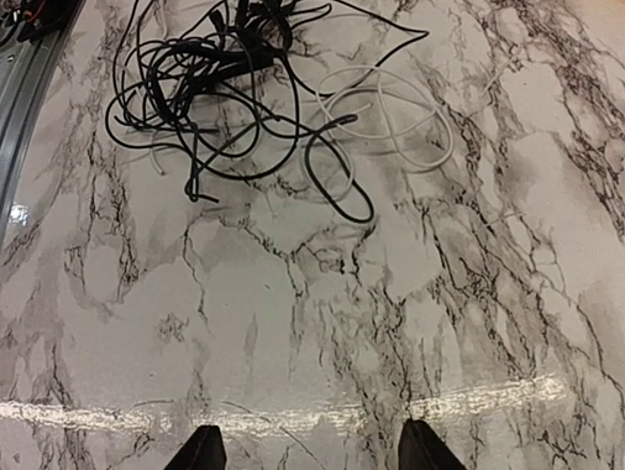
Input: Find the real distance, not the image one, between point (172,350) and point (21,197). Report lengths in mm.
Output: 177 millimeters
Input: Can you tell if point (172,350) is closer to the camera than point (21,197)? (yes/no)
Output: yes
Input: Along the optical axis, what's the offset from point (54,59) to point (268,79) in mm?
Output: -67 millimeters
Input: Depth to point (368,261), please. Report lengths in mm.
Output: 201 millimeters
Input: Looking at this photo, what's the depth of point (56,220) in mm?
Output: 245 millimeters
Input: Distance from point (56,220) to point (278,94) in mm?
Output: 166 millimeters
